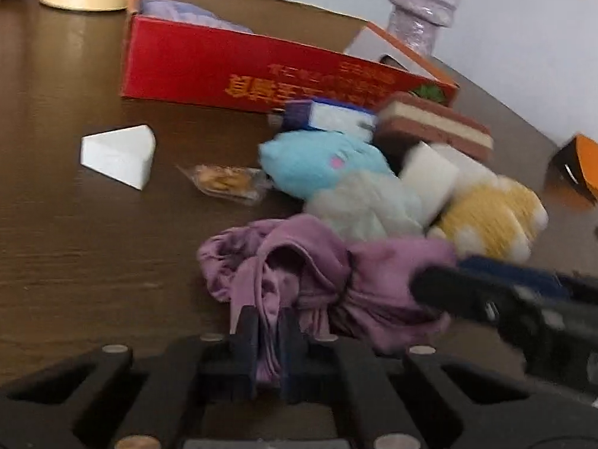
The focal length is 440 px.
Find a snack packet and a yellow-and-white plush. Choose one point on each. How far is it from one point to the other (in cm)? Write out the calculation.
Snack packet: pixel (225, 180), depth ≈ 27.1 cm
Yellow-and-white plush: pixel (492, 221), depth ≈ 24.7 cm
Offset in the image plane ≈ 16.5 cm
Depth offset = 27.1 − 24.7 = 2.4 cm
Straight-line distance = √(offset in the image plane² + depth offset²) = √(16.5² + 2.4²) = 16.7 cm
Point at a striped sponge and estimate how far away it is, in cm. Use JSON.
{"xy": [438, 125], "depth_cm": 33.8}
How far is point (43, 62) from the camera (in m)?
0.36
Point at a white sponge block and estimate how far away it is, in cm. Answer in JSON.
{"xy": [430, 173], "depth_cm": 26.1}
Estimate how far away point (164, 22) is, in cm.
30.7
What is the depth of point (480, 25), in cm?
86.9
